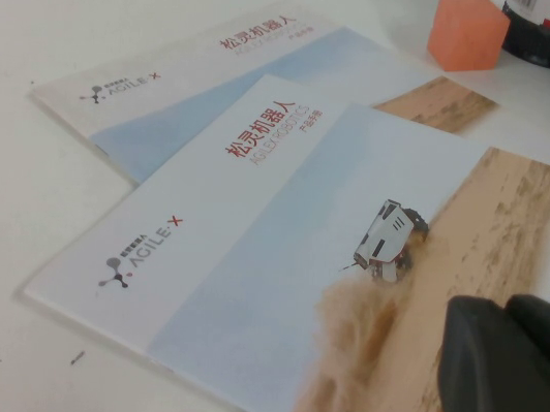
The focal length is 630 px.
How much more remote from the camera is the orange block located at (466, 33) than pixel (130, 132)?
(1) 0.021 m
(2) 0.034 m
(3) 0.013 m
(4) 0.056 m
4
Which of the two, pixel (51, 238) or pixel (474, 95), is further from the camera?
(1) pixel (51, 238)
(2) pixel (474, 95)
2
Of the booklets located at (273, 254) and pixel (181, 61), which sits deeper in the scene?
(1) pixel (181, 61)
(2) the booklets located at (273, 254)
1
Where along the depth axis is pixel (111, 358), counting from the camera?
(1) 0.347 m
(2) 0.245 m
2
